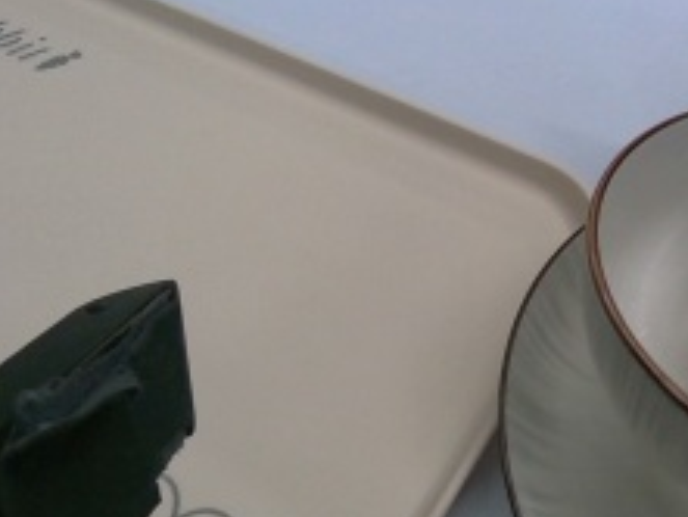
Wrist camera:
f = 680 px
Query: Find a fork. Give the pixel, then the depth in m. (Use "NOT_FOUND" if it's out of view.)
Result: NOT_FOUND
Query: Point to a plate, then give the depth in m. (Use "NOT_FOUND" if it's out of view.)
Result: column 608, row 512, 0.169 m
